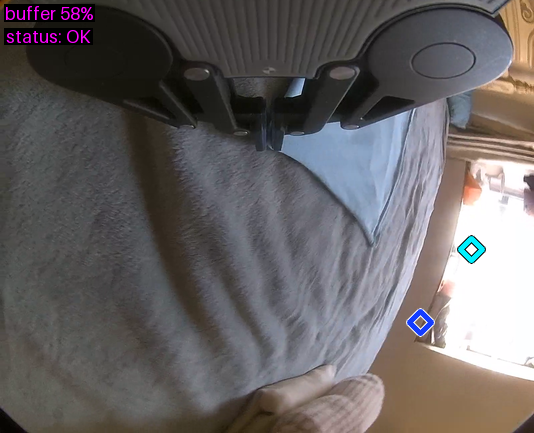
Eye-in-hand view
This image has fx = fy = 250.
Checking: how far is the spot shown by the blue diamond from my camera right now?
125.4 centimeters
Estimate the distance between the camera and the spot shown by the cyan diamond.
173.0 centimeters
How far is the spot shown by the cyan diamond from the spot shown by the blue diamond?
110.2 centimeters
